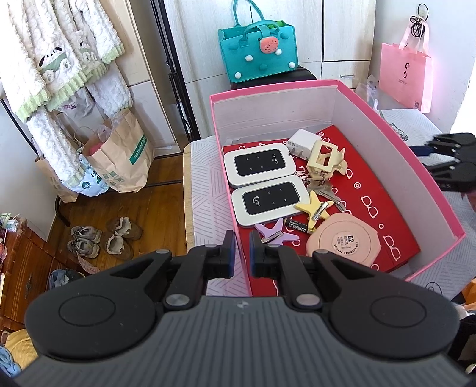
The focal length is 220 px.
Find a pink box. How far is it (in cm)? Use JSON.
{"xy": [268, 112], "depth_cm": 32.9}
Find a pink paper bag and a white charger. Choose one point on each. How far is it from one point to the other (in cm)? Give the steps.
Pink paper bag: at (405, 67), depth ~ 70.1 cm
White charger: at (300, 145), depth ~ 31.4 cm
Gap in the image plane ~ 80.8 cm
Depth gap = 70.1 - 31.4 = 38.7 cm
Distance = sqrt(gap in the image plane**2 + depth gap**2) = sqrt(80.8**2 + 38.7**2) = 89.6 cm
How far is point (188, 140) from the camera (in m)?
1.364
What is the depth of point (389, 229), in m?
0.223
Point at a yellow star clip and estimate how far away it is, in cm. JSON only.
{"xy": [316, 210], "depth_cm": 26.0}
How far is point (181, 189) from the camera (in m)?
1.196
